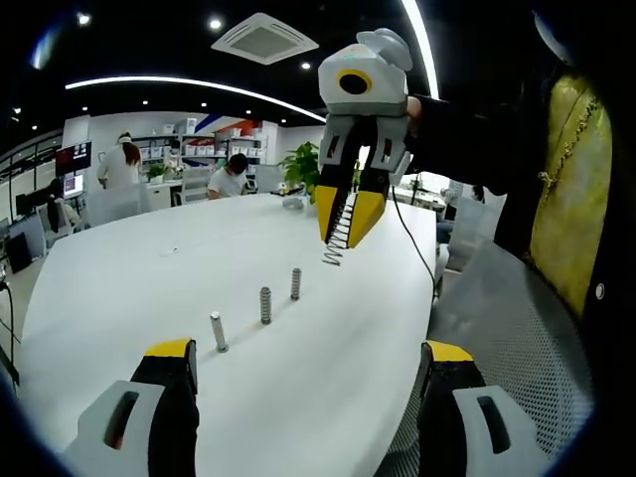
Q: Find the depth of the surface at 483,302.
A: about 0.228m
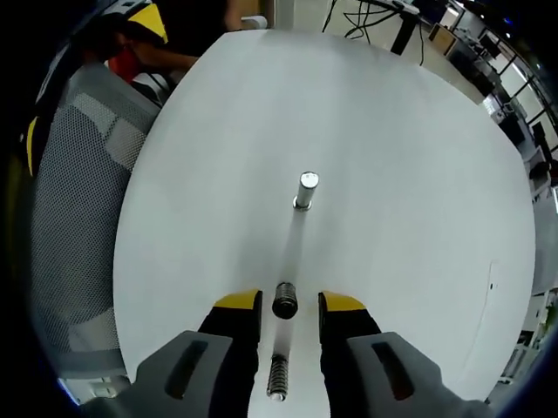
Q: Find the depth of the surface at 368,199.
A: about 0.171m
